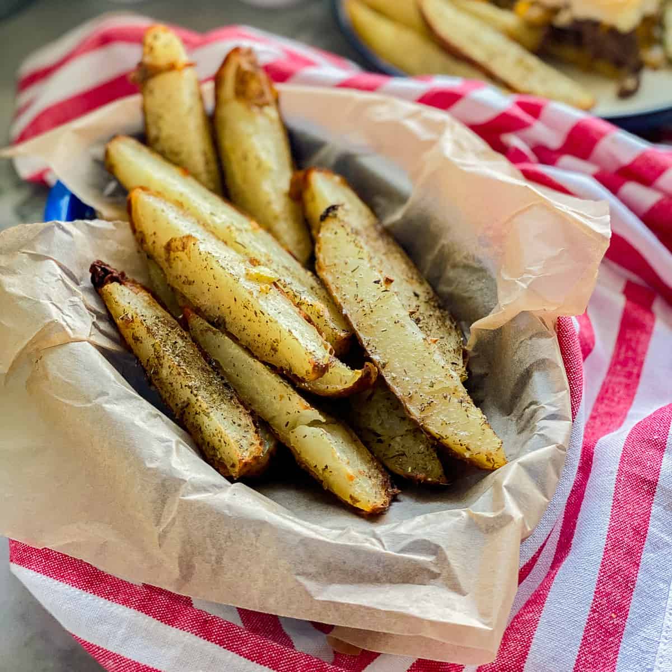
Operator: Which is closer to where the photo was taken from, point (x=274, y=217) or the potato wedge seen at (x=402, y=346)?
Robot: The closer one is the potato wedge seen at (x=402, y=346).
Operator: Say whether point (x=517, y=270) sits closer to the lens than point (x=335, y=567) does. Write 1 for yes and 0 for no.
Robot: 0
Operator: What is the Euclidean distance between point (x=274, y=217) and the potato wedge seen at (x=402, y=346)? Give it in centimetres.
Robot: They're about 9.3 cm apart.
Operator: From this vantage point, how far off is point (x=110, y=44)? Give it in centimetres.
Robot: Point (x=110, y=44) sits about 56.1 cm away.
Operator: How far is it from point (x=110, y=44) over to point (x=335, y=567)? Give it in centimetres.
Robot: I'd say 32.1 cm.
